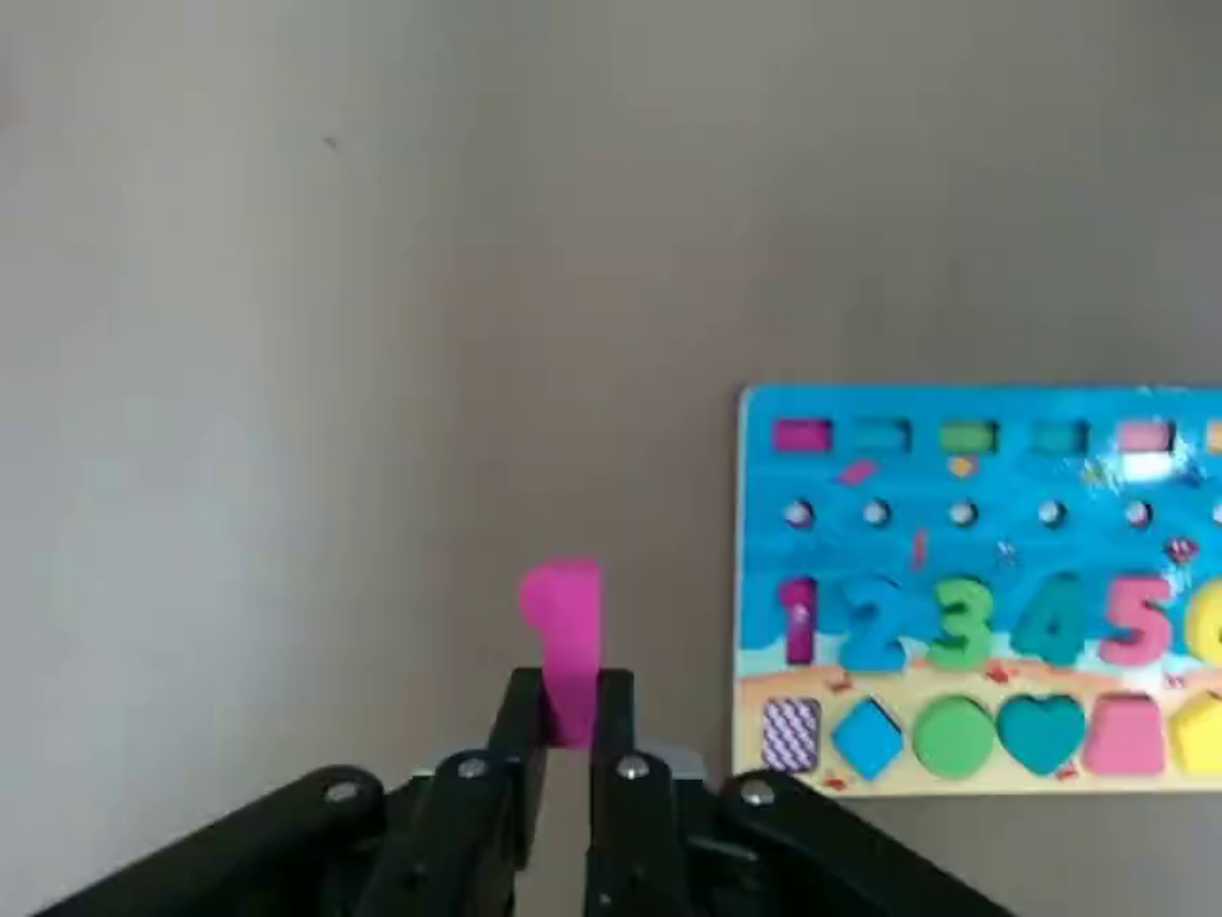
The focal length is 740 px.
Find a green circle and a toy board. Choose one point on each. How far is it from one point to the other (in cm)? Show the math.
Green circle: at (951, 734), depth ≈ 31.3 cm
Toy board: at (978, 577), depth ≈ 31.1 cm
Difference in the image plane ≈ 6.8 cm
Depth difference = 31.3 - 31.1 = 0.2 cm
Straight-line distance = √(difference in the image plane² + depth difference²) = √(6.8² + 0.2²) = 6.8 cm
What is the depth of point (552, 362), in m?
0.301
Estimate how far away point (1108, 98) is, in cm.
29.6
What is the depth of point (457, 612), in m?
0.311
